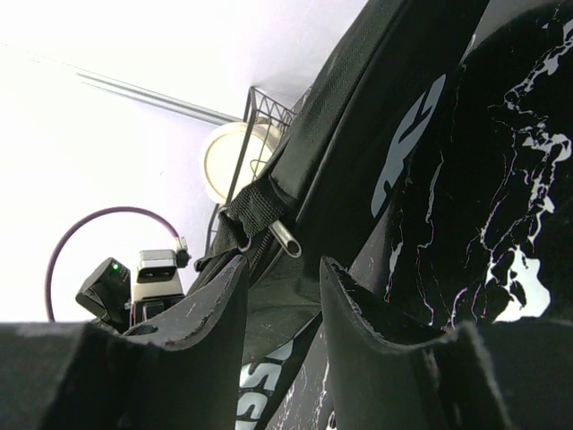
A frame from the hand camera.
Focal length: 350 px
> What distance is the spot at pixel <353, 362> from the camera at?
7 centimeters
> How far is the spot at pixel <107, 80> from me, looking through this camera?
90 centimeters
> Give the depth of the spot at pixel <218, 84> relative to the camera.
83 centimeters
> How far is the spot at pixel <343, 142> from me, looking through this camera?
15 centimeters
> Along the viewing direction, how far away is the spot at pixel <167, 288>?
41 centimeters
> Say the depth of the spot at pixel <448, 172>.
27 centimeters
